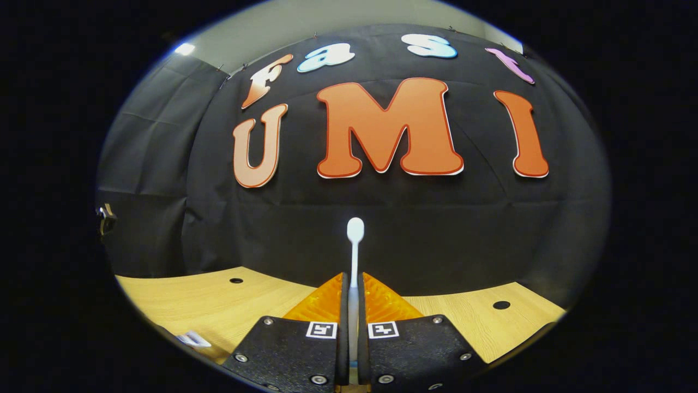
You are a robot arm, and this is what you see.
Q1. Estimate the camera's range to pixel 480,245. Use mm. No need to be exact. Just the number.
A1. 337

Q2. Depth comparison between the toothbrush near 355,240 and pixel 307,196: which is farther?
A2. pixel 307,196

Q3. What's the range from the camera to pixel 483,193 in mm? No need to be exact. Just the number.
A3. 321

Q4. Given pixel 279,143 and pixel 489,213, return the one farther from the camera.
A4. pixel 279,143

Q5. How far off is pixel 397,254 from whoever took this picture in mm? No need to be exact. Just the number.
A5. 408

Q6. how far away is pixel 308,117 from the camera in this shot
Use mm. No need to be exact. Just the number.
A6. 427

Q7. Report the point-to-point distance between pixel 279,143 and the toothbrush near 355,240. Use mm. No need to be exact. Just the number.
A7. 458

